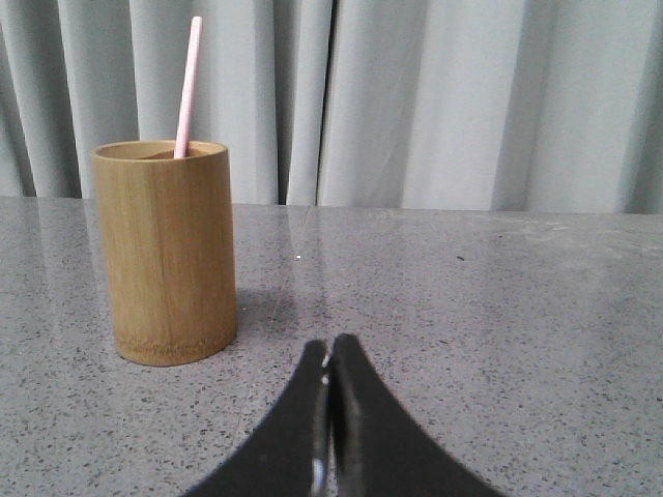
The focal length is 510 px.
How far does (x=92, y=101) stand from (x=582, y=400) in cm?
66.1

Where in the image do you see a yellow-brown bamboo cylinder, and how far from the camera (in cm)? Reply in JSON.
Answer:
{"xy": [168, 252], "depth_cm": 29.2}

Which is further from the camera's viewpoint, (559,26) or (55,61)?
(55,61)

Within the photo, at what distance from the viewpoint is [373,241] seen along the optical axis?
55.4 centimetres

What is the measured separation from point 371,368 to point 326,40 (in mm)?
603

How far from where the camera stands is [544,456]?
0.818ft

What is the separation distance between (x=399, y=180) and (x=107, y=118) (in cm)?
41.0

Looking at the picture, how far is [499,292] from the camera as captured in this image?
1.416ft

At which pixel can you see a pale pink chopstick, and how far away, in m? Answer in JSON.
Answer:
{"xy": [188, 85], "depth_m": 0.355}

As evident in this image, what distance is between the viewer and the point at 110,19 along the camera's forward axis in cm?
66.8

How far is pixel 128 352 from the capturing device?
12.51 inches

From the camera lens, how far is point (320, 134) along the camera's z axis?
2.220 ft

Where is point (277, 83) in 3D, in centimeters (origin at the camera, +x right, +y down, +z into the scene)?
(-6.8, -20.2, 67.4)

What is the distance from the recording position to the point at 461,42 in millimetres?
643

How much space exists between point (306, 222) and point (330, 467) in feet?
1.386

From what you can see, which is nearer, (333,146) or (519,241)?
(519,241)

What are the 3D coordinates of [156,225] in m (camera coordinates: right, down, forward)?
(-0.096, -0.006, 0.285)

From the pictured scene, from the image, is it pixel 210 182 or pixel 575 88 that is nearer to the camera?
pixel 210 182

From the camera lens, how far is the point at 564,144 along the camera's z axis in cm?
68.9
